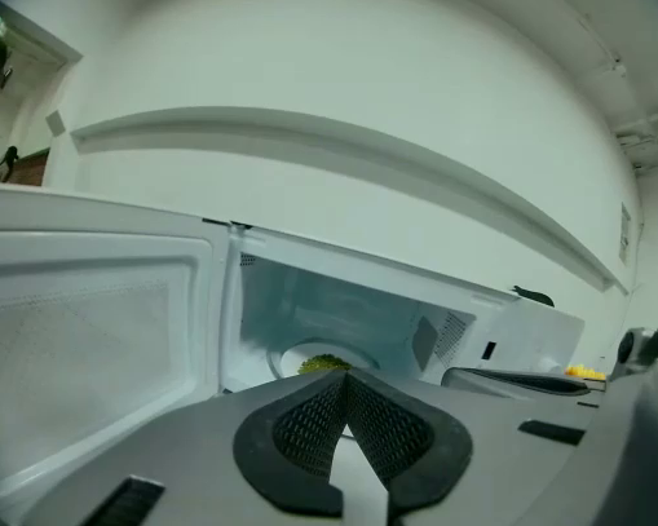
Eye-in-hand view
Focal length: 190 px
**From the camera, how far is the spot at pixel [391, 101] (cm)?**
The camera is 66.9 centimeters from the spot at pixel [391, 101].

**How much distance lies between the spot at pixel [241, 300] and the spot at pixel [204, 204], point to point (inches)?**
Approximately 34.8 inches.

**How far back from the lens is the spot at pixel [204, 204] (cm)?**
That's 89.1 centimeters.

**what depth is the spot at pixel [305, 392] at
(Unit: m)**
It's roughly 0.078 meters from the lens.

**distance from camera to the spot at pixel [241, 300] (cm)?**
It's about 25.3 centimeters away.

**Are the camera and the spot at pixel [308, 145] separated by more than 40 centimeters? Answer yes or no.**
yes

